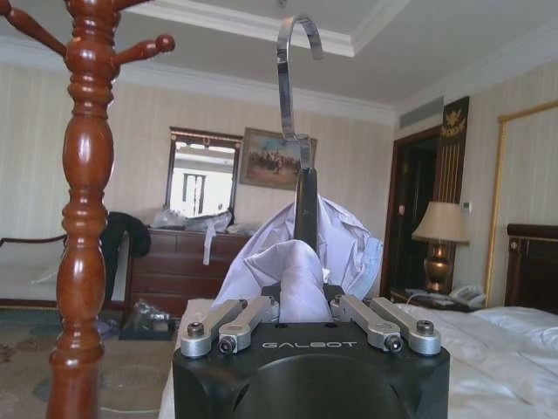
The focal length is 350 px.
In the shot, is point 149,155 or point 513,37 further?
point 149,155

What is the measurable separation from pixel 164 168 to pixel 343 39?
6.962 ft

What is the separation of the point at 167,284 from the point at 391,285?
2497 mm

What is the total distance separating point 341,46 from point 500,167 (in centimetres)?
158.7

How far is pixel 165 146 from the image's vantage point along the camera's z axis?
3572 mm

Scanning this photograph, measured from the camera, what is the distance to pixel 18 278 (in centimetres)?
276.8

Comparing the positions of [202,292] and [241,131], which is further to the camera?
[241,131]

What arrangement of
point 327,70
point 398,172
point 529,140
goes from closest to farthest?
point 529,140, point 327,70, point 398,172

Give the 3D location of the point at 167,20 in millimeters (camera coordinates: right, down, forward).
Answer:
(-872, -1495, 2624)

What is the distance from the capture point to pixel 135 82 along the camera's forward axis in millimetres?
3499

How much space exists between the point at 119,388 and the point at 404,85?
3556 mm

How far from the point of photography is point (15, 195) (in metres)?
3.281

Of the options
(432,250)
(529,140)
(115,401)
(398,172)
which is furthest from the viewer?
(398,172)

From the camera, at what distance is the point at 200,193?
3610 millimetres

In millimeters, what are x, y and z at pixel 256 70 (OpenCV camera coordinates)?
(-241, -1439, 3417)

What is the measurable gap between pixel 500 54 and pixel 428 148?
1.278 meters

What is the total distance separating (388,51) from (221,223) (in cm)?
207.9

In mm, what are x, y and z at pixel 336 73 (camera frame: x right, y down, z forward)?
(540, -1375, 3345)

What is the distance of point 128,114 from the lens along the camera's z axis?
3491mm

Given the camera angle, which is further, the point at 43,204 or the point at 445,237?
the point at 43,204

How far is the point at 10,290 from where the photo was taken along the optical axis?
2614mm

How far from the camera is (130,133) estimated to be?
11.468 feet

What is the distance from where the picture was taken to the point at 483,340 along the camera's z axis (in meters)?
1.444
